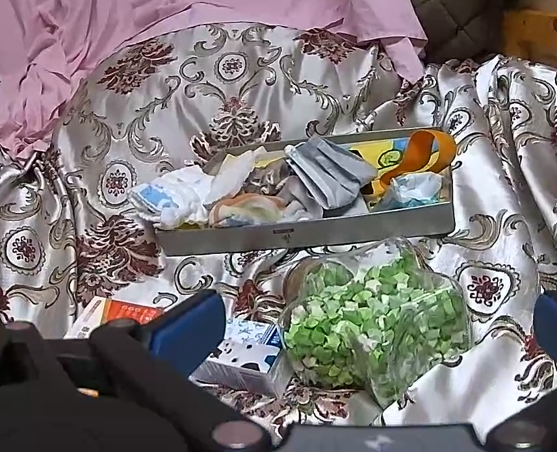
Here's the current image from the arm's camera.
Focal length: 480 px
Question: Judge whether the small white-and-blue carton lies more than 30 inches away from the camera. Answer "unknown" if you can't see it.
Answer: no

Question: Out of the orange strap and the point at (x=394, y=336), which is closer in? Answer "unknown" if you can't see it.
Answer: The point at (x=394, y=336) sits closer.

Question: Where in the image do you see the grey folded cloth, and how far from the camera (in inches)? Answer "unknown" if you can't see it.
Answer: (x=329, y=169), 21 inches

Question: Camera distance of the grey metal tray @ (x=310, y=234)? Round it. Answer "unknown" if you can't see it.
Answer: The grey metal tray @ (x=310, y=234) sits about 21 inches away.

